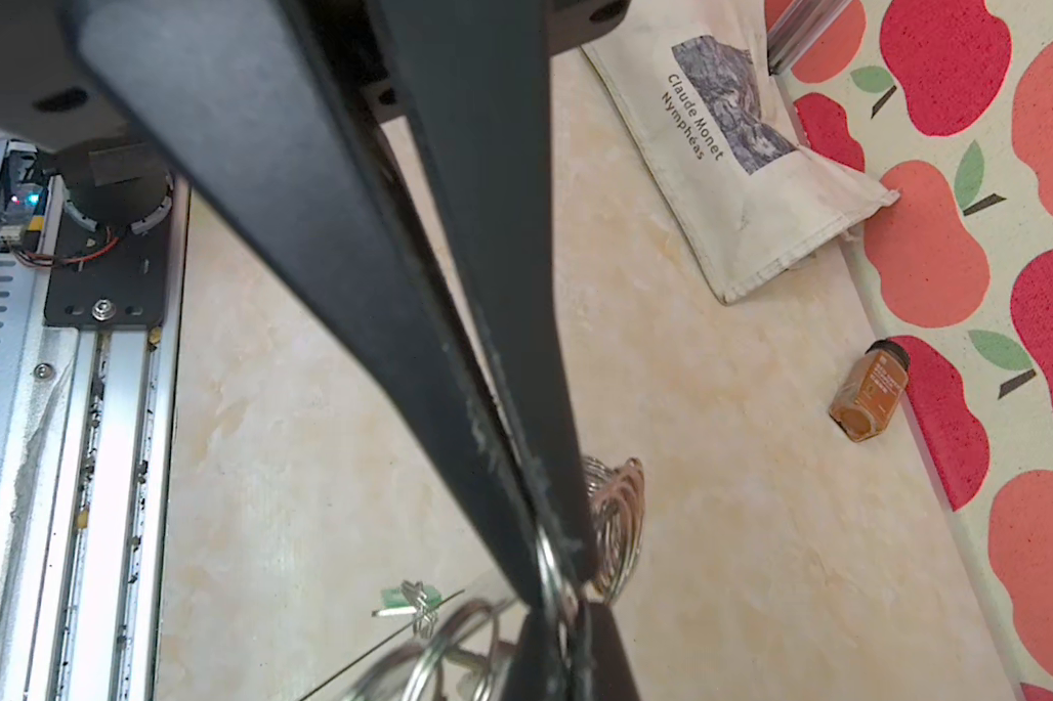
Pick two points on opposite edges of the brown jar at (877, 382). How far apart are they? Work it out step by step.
Physical span ≈ 10.9 cm
Endpoints: (846, 433), (900, 347)
Apparent span = √((900 − 846)² + (433 − 347)²) = 102 px
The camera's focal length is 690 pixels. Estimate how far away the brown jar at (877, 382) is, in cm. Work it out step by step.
Depth = focal length × physical span / apparent span = 690 × 10.9 / 102 = 73.7 cm
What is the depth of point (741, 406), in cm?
67.2
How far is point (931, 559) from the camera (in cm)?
67.8
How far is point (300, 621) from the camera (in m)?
0.448
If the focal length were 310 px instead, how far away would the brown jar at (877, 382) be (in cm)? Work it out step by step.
Depth = focal length × physical span / apparent span = 310 × 10.9 / 102 = 33.1 cm
